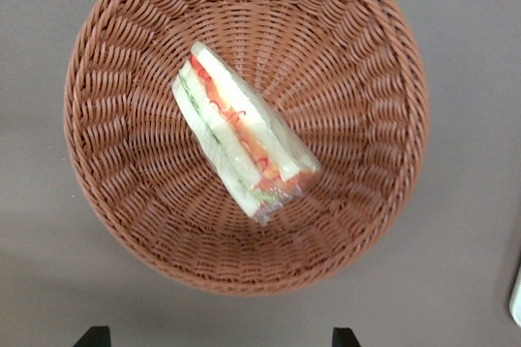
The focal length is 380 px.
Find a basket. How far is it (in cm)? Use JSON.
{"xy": [135, 218], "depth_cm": 35.1}
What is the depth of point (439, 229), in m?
0.383
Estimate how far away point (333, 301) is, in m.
0.419
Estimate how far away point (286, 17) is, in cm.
30.7
